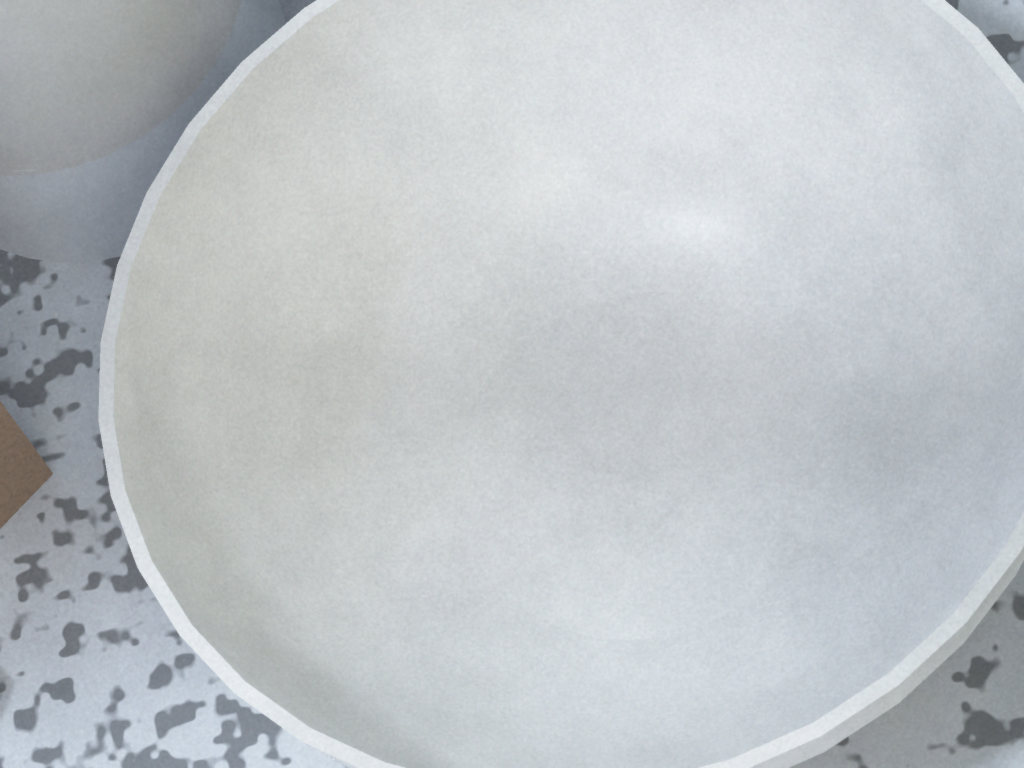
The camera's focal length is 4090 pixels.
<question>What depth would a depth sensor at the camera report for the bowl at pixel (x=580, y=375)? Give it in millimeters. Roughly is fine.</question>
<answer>849 mm</answer>
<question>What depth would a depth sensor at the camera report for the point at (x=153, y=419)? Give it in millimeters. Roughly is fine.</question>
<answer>811 mm</answer>
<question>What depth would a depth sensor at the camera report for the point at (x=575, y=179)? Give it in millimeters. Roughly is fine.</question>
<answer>858 mm</answer>
